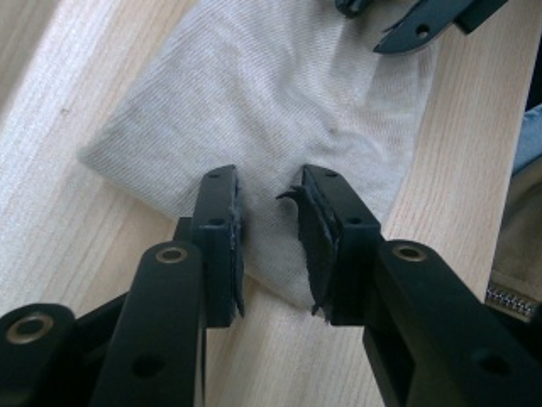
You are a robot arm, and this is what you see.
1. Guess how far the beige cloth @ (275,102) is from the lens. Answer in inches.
About 4.0 inches.
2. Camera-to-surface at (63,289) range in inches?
Approximately 4.1 inches.
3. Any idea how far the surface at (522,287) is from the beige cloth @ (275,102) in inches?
roughly 6.2 inches
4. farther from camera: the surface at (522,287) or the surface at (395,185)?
Looks like the surface at (522,287).
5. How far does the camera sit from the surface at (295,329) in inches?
Around 4.7 inches.
